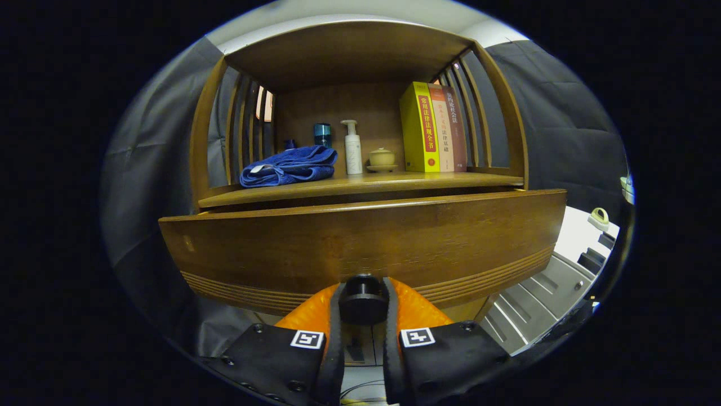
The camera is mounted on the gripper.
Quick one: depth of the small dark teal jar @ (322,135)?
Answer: 558 millimetres
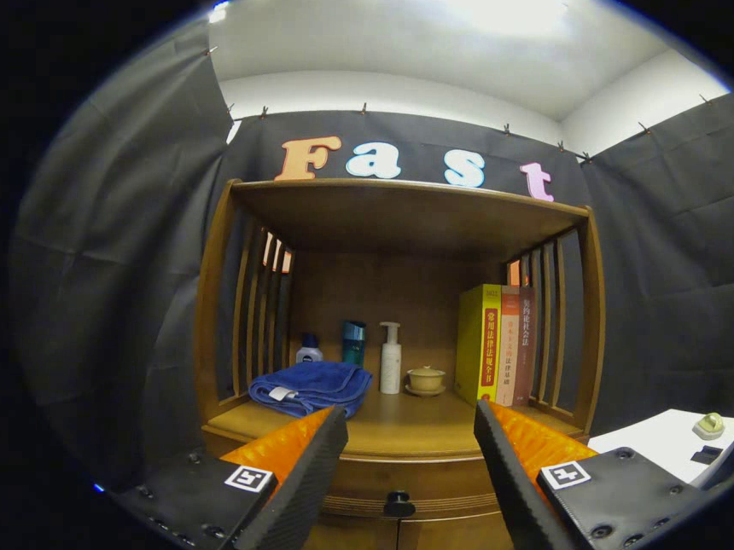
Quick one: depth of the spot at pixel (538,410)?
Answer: 431 millimetres
